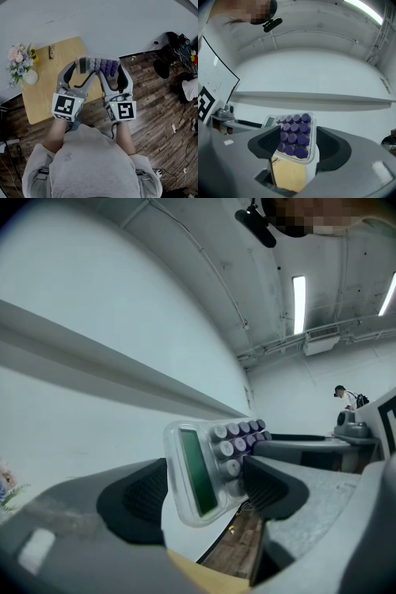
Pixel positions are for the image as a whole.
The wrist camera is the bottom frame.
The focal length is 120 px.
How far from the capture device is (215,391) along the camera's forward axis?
1065mm

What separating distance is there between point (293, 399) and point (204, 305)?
9.715ft

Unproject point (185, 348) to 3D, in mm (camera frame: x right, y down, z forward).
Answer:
(-97, -357, 839)

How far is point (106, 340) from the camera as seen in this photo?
1.196 ft

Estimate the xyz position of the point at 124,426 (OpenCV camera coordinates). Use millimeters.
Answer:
(-349, 145, 500)

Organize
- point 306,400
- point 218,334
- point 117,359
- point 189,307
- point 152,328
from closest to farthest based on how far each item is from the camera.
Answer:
1. point 117,359
2. point 152,328
3. point 189,307
4. point 218,334
5. point 306,400

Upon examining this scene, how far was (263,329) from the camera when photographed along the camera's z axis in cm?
219.3

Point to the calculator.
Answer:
(205, 469)

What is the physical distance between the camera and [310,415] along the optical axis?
215.4 cm

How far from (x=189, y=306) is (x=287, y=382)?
9.862 ft

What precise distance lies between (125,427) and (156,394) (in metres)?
0.28

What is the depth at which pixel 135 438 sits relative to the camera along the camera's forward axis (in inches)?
20.67

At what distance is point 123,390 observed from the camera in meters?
0.54

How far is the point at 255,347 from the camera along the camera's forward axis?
2.38 metres

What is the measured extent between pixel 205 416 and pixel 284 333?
2682 mm

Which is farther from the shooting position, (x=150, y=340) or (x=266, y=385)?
(x=266, y=385)

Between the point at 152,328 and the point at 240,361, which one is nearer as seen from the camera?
the point at 152,328

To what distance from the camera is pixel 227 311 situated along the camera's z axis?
1.69 metres
